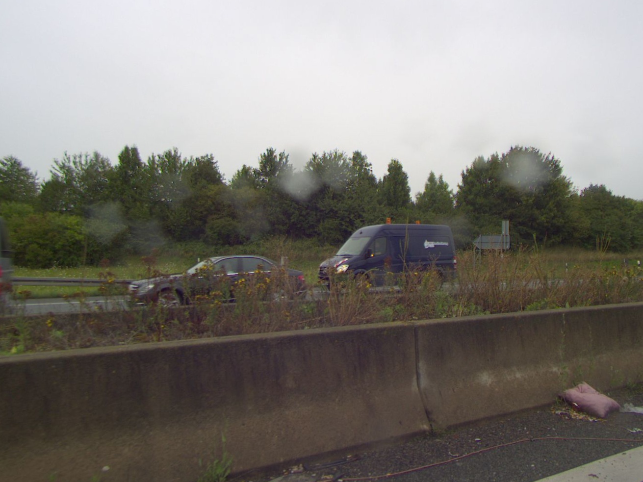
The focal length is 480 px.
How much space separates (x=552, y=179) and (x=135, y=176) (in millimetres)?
46525

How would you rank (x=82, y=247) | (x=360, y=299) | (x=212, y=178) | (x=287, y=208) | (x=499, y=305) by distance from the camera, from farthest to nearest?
(x=212, y=178), (x=287, y=208), (x=82, y=247), (x=499, y=305), (x=360, y=299)

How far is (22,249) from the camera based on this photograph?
242 inches

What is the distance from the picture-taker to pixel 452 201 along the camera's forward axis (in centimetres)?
5624

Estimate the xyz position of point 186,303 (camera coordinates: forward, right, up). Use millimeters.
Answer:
(4894, -1377, -612)

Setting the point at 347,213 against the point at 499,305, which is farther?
the point at 347,213

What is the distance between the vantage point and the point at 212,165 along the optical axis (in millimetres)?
61992

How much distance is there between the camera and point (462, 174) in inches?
2194

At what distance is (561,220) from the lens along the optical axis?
52.5 metres

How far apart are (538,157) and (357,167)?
19.9 metres

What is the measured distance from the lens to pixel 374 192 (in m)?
55.2

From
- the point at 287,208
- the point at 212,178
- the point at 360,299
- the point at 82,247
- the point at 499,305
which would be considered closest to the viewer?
the point at 360,299

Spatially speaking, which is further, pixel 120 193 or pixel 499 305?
pixel 120 193

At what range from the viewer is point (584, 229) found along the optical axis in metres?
53.7

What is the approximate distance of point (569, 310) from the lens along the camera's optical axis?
16.0 feet

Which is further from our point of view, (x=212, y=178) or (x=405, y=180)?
(x=212, y=178)

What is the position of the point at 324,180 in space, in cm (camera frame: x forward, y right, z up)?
(5442, 32, 660)

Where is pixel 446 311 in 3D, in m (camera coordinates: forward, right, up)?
(4.85, 1.24, -0.68)

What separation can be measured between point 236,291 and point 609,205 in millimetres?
63030

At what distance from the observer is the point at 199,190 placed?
53.0 meters

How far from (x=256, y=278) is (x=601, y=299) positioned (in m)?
4.75

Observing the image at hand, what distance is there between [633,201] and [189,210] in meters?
52.1

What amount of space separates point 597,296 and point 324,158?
49.5m
